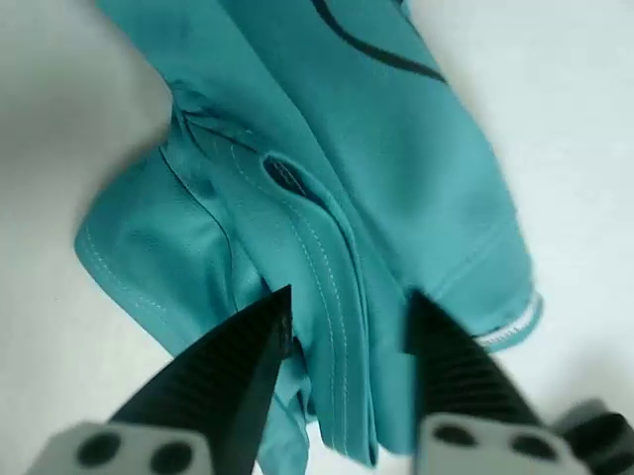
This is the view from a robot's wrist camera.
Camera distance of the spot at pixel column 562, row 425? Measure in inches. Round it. 8 in
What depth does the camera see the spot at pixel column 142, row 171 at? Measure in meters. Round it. 0.15 m
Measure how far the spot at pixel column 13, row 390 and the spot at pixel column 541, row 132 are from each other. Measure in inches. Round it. 9 in
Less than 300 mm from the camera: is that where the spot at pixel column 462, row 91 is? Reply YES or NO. YES
